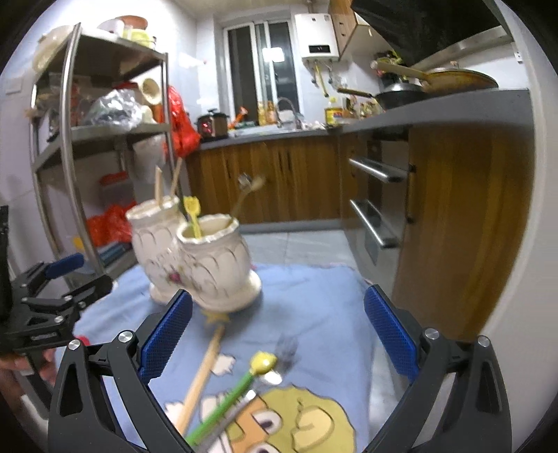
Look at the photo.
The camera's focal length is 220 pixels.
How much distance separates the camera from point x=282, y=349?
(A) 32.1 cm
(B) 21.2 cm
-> (B)
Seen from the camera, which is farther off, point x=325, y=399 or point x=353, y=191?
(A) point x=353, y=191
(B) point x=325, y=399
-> (A)
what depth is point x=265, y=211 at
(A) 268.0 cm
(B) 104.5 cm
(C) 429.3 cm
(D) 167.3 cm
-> (D)
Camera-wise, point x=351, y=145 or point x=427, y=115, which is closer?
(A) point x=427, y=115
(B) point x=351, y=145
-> (A)
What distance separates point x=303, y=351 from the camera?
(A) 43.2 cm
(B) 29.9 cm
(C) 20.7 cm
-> (C)
